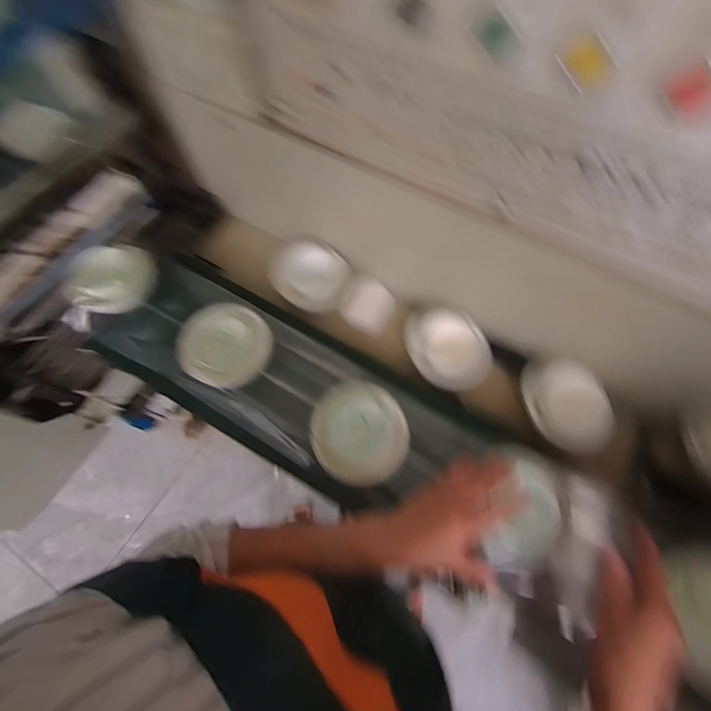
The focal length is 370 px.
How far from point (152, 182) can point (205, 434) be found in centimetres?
91.7

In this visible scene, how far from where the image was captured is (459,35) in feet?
1.03

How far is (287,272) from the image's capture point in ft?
1.90

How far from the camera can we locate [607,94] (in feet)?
0.97

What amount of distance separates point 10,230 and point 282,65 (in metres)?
0.42

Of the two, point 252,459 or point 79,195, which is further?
point 252,459

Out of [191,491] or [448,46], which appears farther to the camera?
[191,491]

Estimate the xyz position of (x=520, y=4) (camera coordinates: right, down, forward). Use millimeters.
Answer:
(127, -270, 285)

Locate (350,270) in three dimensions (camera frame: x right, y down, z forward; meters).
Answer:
(-0.008, -0.137, 0.599)

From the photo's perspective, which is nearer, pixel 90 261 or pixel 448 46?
pixel 448 46

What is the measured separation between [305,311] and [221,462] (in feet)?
3.05

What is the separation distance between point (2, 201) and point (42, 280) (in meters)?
0.11

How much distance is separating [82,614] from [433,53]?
497 millimetres

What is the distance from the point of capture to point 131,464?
4.218 ft

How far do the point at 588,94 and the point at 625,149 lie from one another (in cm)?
5.6

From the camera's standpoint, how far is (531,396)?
0.52 meters

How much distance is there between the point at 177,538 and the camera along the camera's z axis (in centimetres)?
35.2

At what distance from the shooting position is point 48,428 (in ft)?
2.01

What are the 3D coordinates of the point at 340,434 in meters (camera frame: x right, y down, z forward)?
(-0.017, 0.092, 0.431)

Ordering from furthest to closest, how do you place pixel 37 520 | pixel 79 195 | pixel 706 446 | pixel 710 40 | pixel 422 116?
pixel 37 520
pixel 79 195
pixel 706 446
pixel 422 116
pixel 710 40

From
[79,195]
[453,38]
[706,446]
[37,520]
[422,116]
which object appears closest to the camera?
[453,38]

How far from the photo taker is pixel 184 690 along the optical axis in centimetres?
18.6

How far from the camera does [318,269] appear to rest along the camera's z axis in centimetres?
57.9
